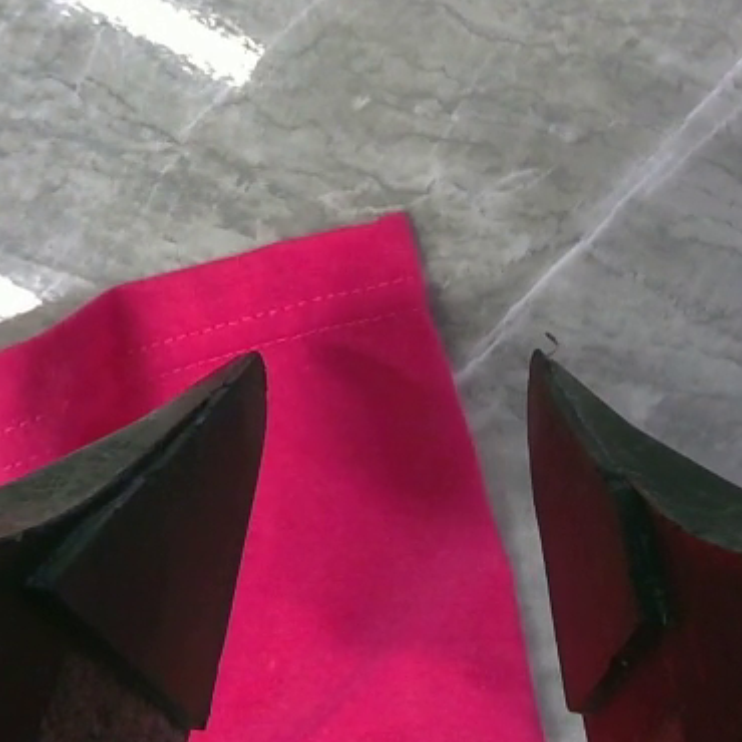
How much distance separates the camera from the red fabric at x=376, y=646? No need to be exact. 19 cm
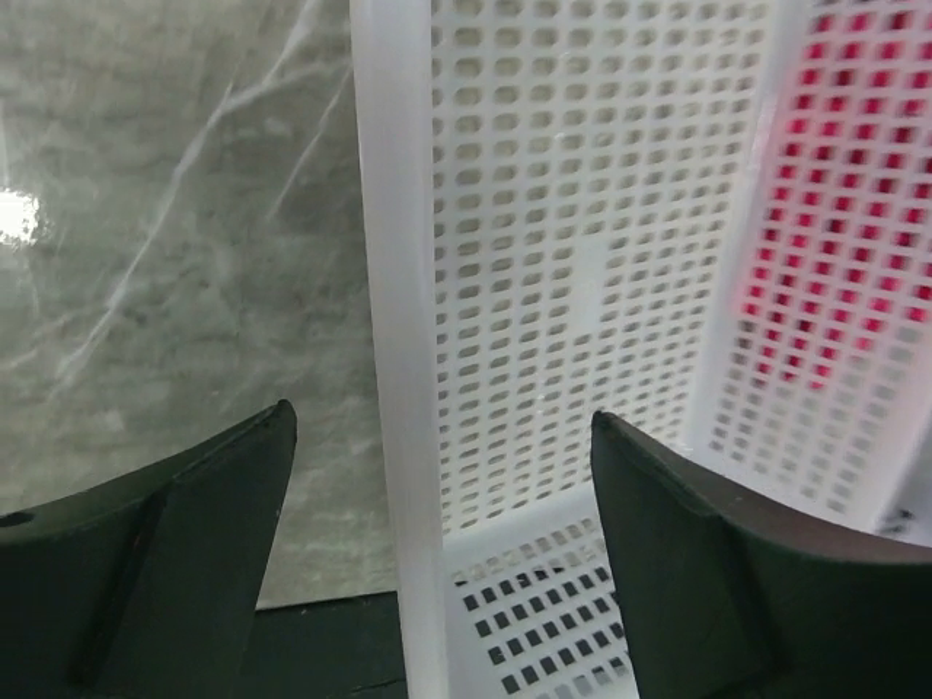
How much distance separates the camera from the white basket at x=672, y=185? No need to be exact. 27 cm
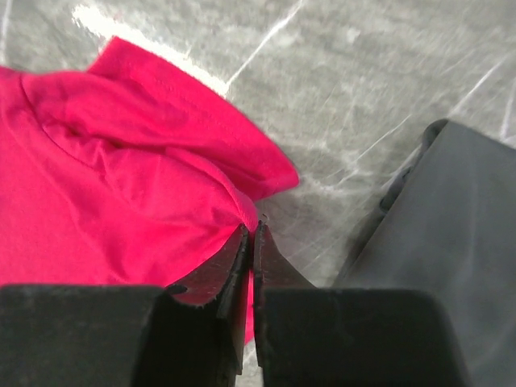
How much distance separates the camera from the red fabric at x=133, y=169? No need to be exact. 19 cm
